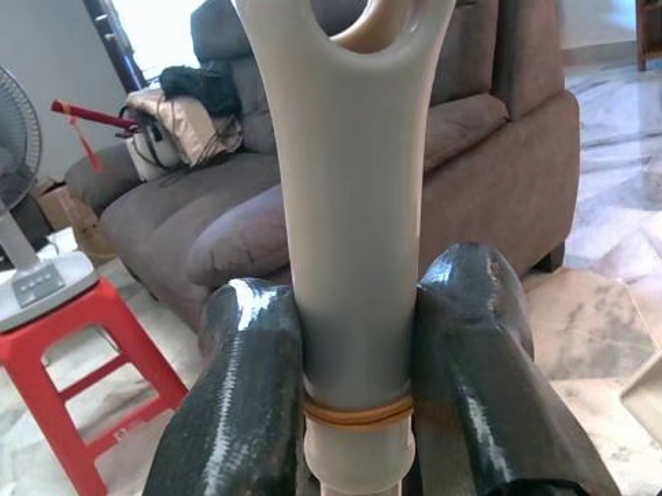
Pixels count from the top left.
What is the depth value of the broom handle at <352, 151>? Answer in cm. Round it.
7

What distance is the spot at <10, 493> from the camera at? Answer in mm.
1347

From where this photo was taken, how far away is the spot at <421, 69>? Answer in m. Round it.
0.07

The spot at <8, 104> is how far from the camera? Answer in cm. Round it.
105

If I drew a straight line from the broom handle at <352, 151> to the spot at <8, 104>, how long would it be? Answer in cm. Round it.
119

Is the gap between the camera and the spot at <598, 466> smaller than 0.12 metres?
Yes

